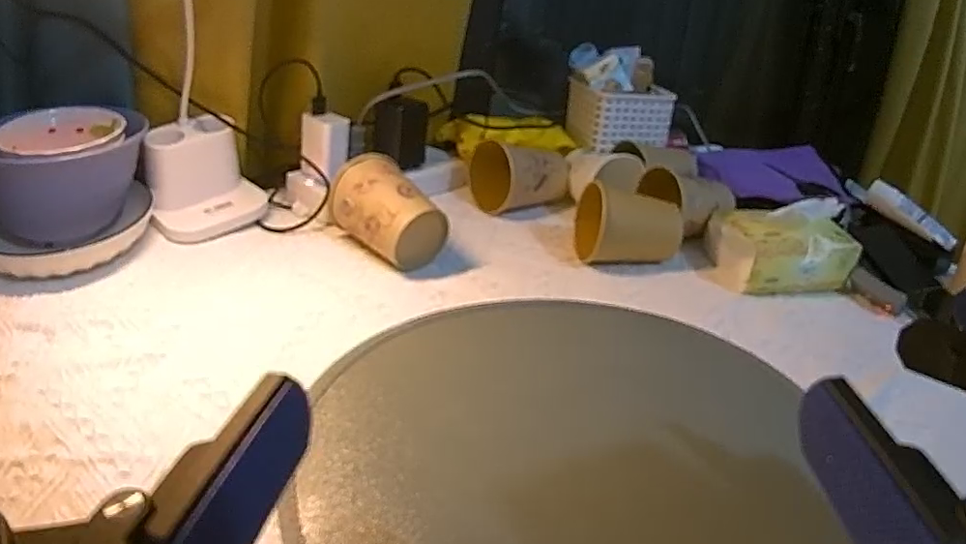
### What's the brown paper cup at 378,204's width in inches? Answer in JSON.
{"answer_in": 2.4}

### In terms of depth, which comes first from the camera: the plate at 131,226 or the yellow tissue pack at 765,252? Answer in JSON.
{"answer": "plate"}

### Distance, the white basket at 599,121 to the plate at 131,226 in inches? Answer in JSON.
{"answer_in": 18.7}

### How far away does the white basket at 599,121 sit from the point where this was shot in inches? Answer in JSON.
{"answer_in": 25.2}

